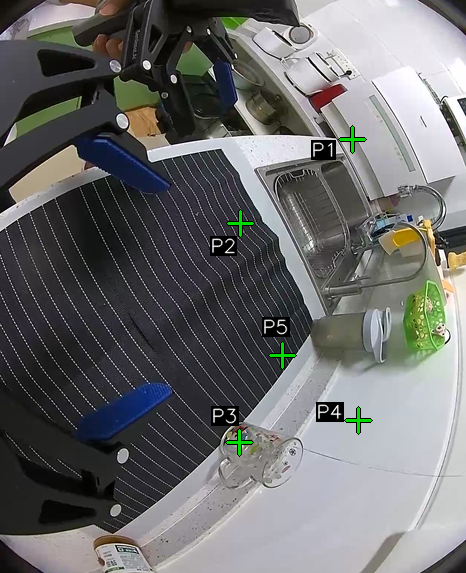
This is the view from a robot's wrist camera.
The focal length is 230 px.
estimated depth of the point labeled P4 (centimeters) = 30
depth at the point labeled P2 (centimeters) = 40
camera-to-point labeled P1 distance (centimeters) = 82
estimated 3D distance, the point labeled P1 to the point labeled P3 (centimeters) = 122
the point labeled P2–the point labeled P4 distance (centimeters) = 41
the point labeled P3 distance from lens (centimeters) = 28
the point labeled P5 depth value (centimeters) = 42
